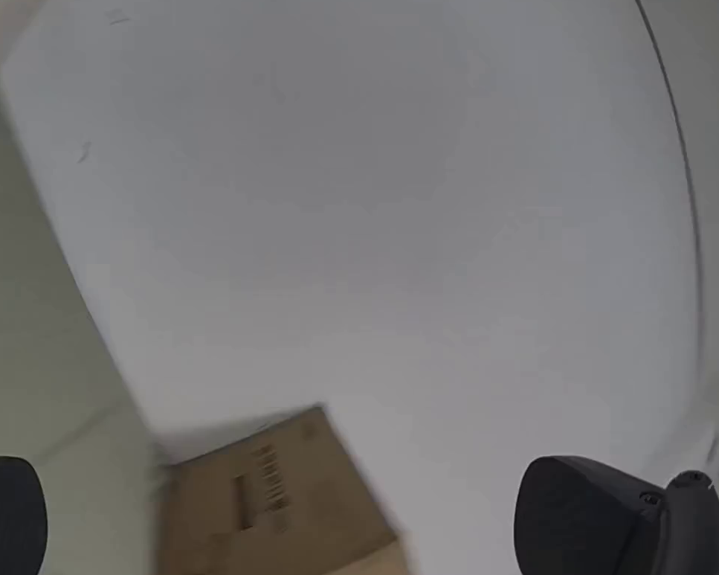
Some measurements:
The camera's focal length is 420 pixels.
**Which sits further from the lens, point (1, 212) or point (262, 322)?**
point (262, 322)

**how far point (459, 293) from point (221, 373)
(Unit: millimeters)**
approximately 773 mm

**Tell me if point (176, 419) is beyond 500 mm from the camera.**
yes

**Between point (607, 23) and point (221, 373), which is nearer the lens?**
point (221, 373)

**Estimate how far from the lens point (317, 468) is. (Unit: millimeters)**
approximately 965 mm

